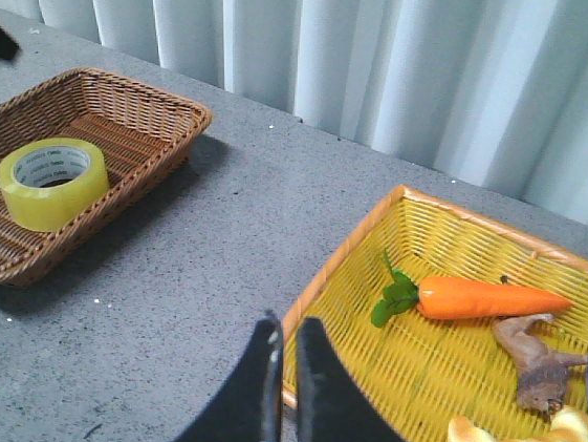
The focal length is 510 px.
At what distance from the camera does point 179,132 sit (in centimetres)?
66.6

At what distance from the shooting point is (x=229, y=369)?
456mm

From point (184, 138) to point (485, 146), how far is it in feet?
1.213

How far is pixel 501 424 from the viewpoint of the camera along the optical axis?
1.390 ft

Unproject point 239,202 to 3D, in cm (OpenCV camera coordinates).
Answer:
(-6.6, -2.3, 62.0)

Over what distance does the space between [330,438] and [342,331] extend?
1.338 ft

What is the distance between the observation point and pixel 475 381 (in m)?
0.451

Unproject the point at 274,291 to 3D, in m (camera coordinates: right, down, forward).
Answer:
(-0.020, 0.071, 0.522)

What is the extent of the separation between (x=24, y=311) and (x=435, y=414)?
384mm

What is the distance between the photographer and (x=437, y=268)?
0.545m

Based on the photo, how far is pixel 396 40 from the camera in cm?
62.3

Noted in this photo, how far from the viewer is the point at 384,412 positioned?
0.425 meters

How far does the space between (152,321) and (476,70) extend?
468 mm

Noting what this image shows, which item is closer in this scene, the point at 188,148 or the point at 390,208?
the point at 390,208

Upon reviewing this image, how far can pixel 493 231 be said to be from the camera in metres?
0.515

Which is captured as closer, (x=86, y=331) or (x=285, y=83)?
(x=86, y=331)

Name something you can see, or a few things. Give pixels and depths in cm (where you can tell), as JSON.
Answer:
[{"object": "yellow tape roll", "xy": [51, 183]}, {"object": "yellow basket", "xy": [344, 259], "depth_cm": 47.7}, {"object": "brown wicker basket", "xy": [146, 112], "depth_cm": 68.0}]

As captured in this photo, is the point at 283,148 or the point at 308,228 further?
the point at 283,148
